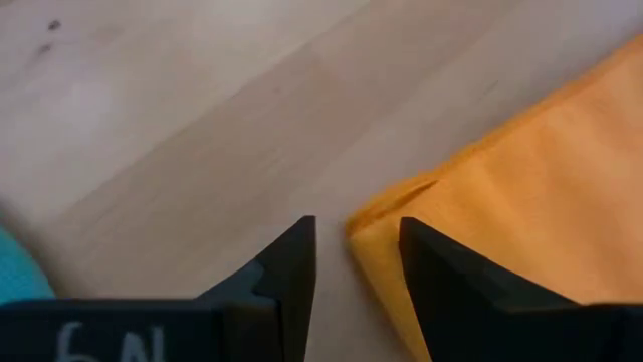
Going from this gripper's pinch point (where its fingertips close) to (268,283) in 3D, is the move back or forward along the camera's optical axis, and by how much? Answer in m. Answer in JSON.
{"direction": "back", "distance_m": 0.041}

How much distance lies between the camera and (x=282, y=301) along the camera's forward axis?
7.4cm

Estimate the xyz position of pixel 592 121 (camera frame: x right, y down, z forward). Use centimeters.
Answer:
(11.4, -2.6, 13.5)

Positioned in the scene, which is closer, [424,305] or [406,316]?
[424,305]

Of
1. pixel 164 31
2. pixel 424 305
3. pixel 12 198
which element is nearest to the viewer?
pixel 424 305

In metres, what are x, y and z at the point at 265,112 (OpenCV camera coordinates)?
(-0.021, -0.027, 0.124)

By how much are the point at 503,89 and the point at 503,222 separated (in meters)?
0.06

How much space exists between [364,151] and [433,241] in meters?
0.05

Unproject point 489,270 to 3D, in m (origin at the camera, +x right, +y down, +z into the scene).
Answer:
(0.035, 0.019, 0.068)

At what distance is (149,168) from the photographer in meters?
0.11

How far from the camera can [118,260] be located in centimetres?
10.2

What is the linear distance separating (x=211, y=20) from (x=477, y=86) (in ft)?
0.38

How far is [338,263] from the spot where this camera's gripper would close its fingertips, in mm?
11

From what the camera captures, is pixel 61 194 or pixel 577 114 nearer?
pixel 61 194

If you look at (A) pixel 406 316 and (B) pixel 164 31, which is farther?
(B) pixel 164 31

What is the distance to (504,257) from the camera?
11.5 cm

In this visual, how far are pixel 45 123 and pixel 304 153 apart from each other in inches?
3.61

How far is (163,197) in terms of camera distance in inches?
4.33

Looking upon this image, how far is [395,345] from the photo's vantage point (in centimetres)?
10.4

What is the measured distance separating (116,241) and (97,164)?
28 millimetres

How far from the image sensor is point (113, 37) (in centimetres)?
12.6

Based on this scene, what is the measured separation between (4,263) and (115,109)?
58 millimetres

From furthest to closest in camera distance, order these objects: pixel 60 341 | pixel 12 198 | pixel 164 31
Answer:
pixel 164 31, pixel 12 198, pixel 60 341

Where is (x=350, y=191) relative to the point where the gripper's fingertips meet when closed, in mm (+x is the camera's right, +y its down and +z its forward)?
(0, -15, 9)

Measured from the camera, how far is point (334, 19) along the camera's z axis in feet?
0.47

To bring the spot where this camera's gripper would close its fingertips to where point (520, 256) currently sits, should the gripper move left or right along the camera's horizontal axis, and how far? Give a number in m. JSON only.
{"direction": "right", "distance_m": 0.061}

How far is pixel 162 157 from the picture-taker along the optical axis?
11.4cm
